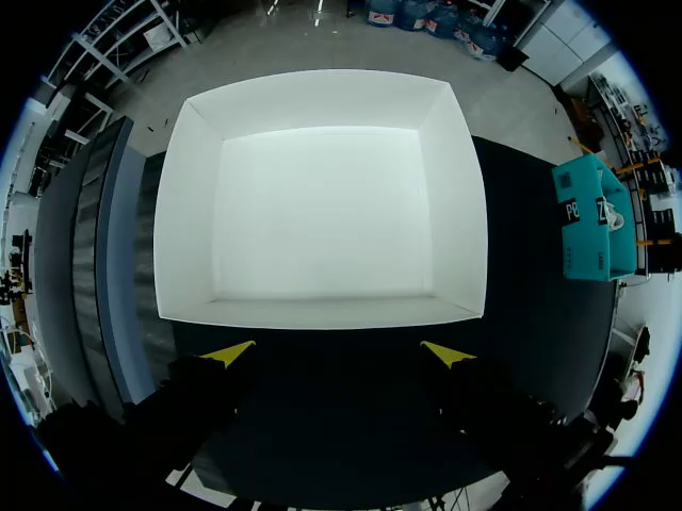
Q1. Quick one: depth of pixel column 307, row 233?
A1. Pixel column 307, row 233 sits about 0.345 meters away.

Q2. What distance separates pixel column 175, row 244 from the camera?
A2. I'd say 0.240 meters.

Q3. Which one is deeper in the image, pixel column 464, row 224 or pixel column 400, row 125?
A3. pixel column 400, row 125

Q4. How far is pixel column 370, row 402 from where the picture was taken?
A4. It's 0.345 meters away.

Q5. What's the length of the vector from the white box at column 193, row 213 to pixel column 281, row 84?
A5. roughly 0.226 meters

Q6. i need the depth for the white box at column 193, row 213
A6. 0.282 meters from the camera.

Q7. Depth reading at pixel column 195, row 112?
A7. Approximately 0.236 meters.

